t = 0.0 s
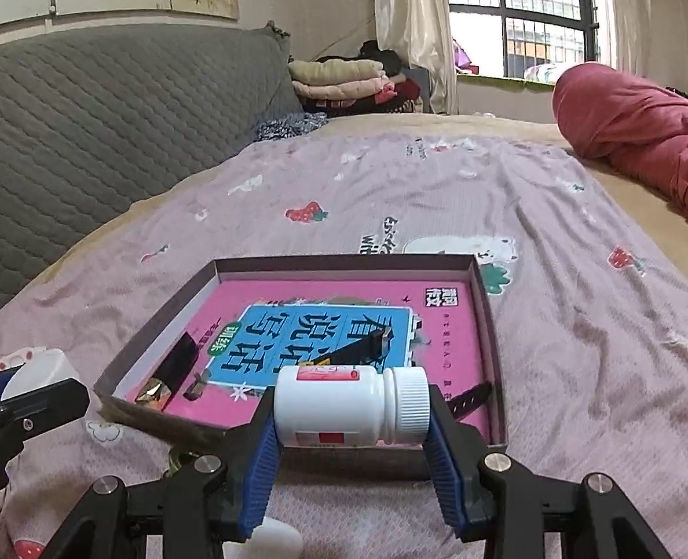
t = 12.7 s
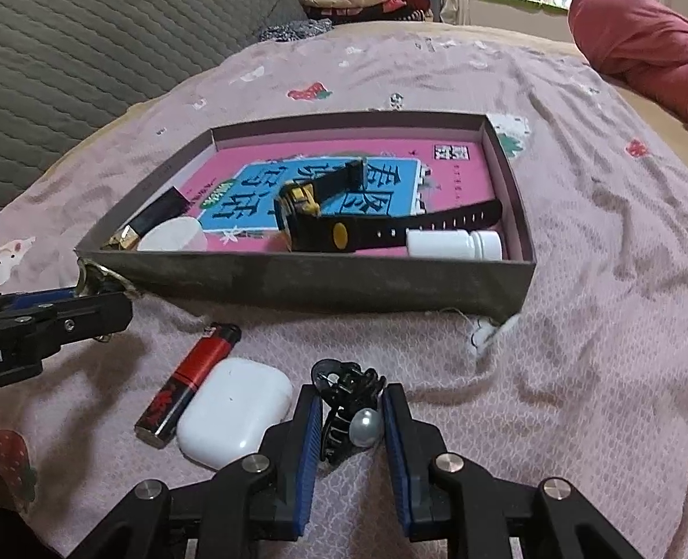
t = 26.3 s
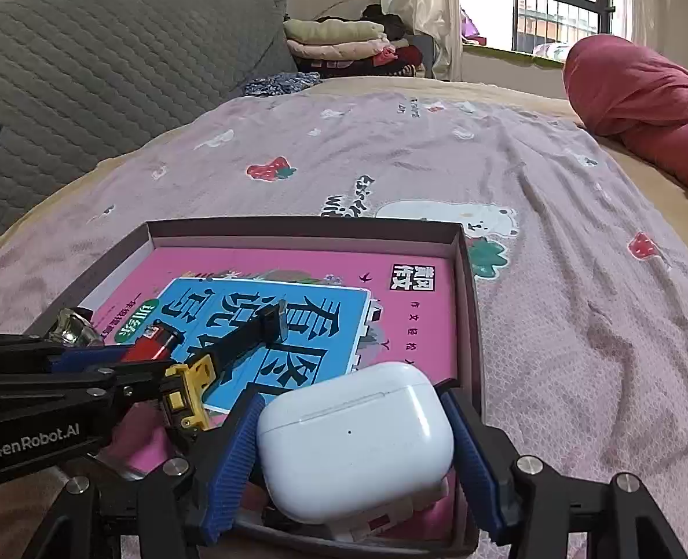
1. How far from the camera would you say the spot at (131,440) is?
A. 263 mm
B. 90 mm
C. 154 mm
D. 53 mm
C
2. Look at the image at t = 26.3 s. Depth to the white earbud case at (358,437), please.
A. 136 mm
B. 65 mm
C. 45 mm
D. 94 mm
D
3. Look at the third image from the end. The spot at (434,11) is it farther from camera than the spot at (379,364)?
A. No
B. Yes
B
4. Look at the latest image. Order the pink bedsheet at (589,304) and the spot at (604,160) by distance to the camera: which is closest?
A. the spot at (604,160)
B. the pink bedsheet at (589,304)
B
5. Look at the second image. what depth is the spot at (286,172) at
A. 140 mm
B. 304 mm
B
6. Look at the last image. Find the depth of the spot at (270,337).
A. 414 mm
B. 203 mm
B
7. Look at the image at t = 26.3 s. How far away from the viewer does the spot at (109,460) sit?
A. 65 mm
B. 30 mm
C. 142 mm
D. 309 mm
C
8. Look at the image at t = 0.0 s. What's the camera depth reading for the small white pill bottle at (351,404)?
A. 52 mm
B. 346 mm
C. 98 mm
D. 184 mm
C
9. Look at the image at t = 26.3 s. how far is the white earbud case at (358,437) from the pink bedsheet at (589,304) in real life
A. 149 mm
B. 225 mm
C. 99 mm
B
